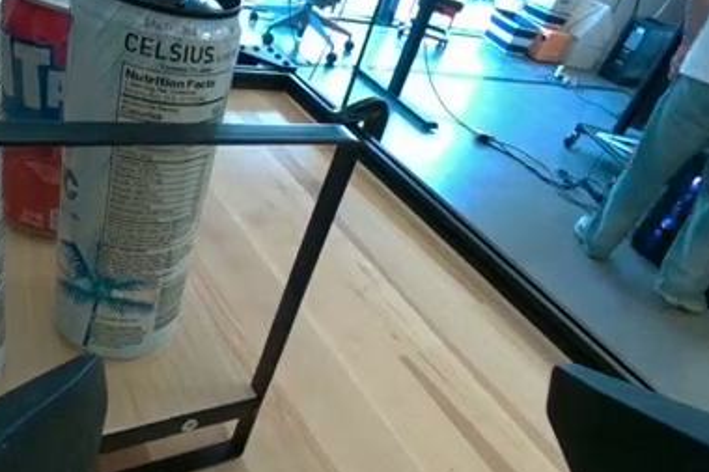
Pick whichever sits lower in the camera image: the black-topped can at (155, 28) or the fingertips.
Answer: the fingertips
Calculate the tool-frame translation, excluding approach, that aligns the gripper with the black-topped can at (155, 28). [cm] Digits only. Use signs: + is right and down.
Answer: -5.0, -6.3
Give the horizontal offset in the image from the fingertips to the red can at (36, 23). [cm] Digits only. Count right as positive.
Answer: -11.9
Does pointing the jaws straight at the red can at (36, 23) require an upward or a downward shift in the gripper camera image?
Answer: up
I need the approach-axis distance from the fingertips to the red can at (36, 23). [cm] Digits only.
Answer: 18.8
